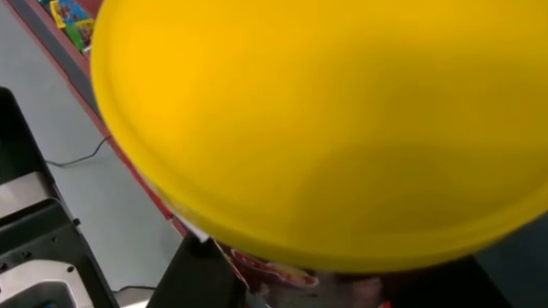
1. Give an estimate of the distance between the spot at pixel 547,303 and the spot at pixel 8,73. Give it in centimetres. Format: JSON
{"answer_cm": 203.5}
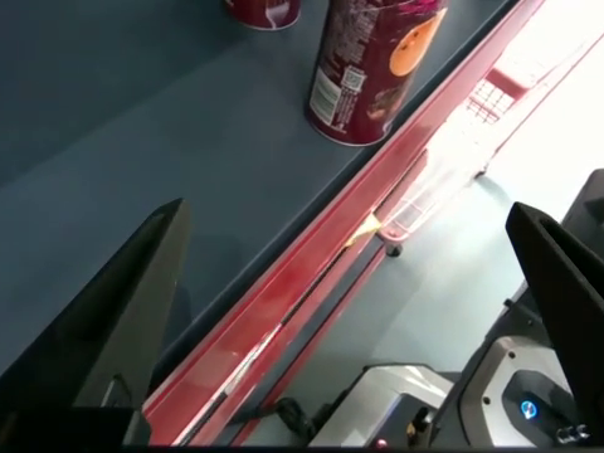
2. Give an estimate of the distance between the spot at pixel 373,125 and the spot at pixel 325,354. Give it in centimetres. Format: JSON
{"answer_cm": 97.9}
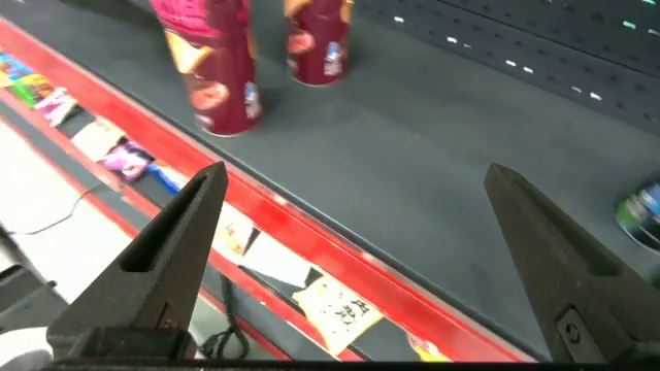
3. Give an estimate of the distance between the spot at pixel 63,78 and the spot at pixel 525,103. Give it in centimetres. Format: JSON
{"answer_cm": 53.1}
